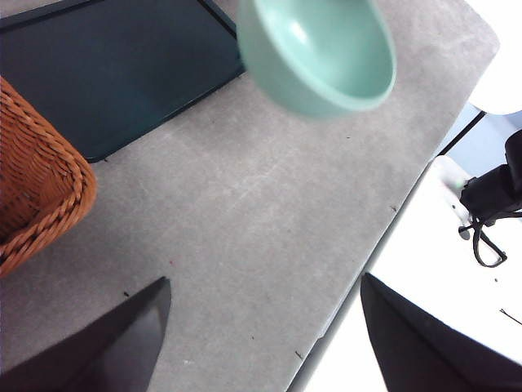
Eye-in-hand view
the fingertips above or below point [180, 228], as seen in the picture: below
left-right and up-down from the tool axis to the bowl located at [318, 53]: 5.0 cm right and 7.5 cm up
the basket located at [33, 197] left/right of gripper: left
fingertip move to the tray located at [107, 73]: 15.9 cm left, 5.6 cm up and 28.3 cm forward
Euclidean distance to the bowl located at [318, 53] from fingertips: 30.2 cm
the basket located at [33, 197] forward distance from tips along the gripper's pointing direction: 16.5 cm
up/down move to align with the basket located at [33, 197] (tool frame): 3.1 cm down
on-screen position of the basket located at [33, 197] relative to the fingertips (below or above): above
